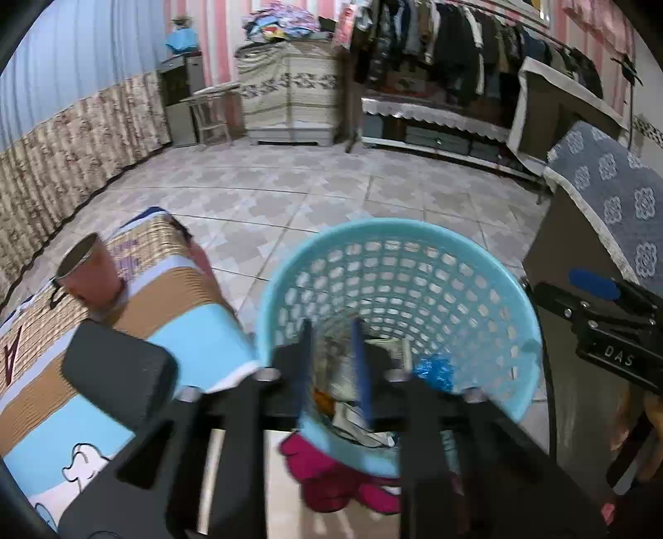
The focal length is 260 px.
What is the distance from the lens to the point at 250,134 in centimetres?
189.2

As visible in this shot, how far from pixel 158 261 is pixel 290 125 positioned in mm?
1827

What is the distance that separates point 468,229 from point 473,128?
0.980 metres

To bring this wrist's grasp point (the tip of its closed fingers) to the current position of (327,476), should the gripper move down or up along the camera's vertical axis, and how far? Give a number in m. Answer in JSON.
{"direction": "down", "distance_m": 0.100}

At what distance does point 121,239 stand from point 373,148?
1.886 meters

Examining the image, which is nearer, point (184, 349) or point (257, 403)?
point (257, 403)

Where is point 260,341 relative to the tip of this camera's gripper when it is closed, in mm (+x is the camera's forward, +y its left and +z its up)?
(41, 50, -20)

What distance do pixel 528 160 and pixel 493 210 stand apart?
654 mm

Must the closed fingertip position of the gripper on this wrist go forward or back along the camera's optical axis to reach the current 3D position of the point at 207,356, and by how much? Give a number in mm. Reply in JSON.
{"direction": "forward", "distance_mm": 54}

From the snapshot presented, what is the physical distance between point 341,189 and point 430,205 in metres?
0.479

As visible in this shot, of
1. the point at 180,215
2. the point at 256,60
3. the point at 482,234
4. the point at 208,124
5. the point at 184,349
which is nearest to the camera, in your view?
the point at 184,349

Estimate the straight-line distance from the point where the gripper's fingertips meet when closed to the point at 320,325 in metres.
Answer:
0.193

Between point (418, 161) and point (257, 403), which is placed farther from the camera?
point (418, 161)

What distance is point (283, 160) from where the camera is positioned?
1.658 metres

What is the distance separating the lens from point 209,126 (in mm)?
2027

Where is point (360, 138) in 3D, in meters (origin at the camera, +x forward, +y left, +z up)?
(1.940, -0.243, 1.041)

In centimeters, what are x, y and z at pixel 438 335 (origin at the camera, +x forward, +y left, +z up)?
(33.0, -15.1, -10.1)

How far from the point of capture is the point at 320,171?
4.955ft

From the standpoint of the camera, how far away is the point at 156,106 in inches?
72.43

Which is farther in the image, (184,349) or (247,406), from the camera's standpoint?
(184,349)

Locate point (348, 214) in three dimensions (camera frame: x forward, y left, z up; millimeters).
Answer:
(1168, -80, 228)

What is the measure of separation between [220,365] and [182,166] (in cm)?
211.7

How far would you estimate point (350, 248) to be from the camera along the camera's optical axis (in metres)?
0.280

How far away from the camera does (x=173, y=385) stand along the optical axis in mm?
161

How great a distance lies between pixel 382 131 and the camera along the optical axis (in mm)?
1726

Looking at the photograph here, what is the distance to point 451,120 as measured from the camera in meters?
1.500

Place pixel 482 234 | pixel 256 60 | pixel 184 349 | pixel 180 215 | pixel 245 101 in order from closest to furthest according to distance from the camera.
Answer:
pixel 184 349, pixel 482 234, pixel 180 215, pixel 256 60, pixel 245 101
